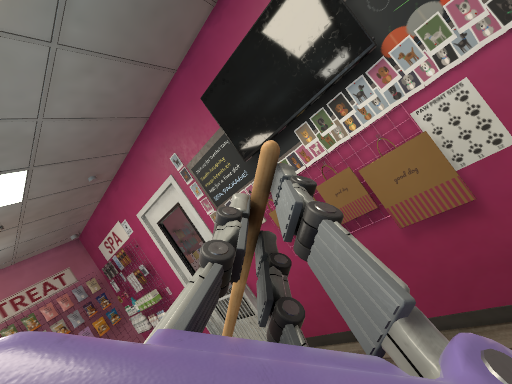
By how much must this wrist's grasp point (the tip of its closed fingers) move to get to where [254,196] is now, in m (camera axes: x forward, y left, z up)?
(0.006, 0.002, 0.016)

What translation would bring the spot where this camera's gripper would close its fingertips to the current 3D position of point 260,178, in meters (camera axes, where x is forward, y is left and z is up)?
(-0.001, -0.002, 0.028)

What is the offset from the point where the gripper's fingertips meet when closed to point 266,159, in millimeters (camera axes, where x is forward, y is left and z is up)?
(-7, -6, 40)

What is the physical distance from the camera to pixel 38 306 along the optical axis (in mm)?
3113

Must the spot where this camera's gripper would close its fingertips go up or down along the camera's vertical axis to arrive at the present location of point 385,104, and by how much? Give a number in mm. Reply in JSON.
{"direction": "up", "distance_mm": 501}

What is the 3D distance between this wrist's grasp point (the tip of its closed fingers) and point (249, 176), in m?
1.628

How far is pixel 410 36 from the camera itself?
3.541 feet

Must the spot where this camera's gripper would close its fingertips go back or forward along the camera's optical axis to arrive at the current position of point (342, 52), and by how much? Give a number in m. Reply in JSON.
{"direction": "forward", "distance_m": 1.005}

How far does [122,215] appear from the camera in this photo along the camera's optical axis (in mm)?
2904

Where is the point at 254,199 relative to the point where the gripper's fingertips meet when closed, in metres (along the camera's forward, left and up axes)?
(0.006, 0.002, 0.014)

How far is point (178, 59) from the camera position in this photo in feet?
5.665

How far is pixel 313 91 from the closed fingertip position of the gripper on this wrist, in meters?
1.318

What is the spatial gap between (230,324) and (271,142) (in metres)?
0.179

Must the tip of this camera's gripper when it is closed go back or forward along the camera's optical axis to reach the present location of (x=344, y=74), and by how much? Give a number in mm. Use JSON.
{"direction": "forward", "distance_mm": 1048}

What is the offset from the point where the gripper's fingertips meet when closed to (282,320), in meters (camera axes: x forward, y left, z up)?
(-0.045, -0.011, -0.039)

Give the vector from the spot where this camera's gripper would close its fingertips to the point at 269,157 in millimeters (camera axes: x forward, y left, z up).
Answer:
(-8, -8, 41)

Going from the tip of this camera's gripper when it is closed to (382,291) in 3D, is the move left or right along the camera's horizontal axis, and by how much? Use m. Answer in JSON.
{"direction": "right", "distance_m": 0.029}

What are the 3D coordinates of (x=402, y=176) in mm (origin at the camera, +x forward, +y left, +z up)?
(1214, -810, 86)
